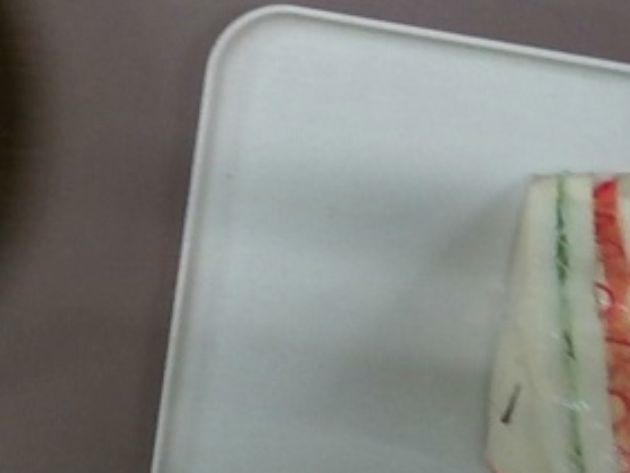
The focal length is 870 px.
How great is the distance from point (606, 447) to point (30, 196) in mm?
275

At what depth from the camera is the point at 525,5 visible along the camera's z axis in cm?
36.8

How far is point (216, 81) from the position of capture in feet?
1.263

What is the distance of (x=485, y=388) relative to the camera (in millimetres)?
413

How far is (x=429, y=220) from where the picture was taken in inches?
15.53

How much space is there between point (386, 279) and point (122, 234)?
12.6 centimetres

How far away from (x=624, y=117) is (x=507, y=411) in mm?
136

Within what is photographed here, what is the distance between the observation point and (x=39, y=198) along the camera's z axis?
40.9 cm

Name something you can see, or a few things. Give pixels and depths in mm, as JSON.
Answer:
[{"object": "sandwich", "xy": [586, 344], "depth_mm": 340}, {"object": "cream tray", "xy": [337, 267], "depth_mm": 404}]

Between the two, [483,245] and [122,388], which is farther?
[122,388]

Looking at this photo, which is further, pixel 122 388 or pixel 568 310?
pixel 122 388

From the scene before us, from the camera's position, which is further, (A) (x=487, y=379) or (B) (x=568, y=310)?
(A) (x=487, y=379)

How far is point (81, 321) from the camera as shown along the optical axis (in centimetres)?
42.4

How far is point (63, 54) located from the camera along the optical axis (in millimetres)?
391

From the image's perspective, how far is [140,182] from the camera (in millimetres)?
403

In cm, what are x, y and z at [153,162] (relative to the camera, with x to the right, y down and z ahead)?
(-7.5, -3.4, 40.0)

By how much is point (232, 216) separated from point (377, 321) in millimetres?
84

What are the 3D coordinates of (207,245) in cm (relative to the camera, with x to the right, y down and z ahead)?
(-5.1, 0.4, 40.6)
